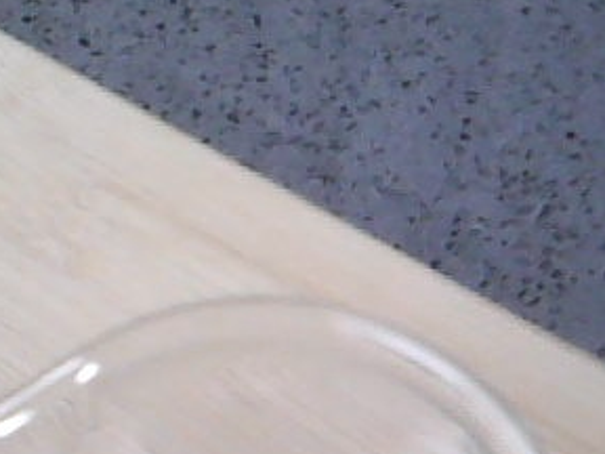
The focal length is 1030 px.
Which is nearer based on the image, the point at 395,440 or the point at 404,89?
the point at 395,440

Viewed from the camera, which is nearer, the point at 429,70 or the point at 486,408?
the point at 486,408

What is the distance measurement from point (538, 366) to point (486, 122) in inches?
2.79

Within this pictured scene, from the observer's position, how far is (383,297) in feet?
0.532

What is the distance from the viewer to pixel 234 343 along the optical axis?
15.7 centimetres

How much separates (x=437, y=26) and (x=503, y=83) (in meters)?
0.021

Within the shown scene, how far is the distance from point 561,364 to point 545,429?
0.45 inches

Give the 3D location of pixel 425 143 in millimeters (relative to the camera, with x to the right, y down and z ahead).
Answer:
(25, -17, 208)

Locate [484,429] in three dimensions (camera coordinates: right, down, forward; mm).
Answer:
(26, 29, 148)

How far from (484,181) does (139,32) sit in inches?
3.28

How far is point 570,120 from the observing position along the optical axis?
0.212 m

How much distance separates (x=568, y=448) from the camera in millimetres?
146

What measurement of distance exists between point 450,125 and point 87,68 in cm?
7.8

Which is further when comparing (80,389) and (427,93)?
(427,93)

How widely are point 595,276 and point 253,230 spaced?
64 millimetres

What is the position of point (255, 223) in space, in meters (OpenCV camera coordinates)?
(-0.008, -0.001, 0.171)

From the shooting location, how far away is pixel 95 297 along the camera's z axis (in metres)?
0.162

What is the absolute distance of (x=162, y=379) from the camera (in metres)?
0.153

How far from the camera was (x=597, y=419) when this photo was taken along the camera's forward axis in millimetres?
149

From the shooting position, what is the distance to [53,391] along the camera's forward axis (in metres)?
0.152

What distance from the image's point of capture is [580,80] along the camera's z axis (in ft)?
0.719
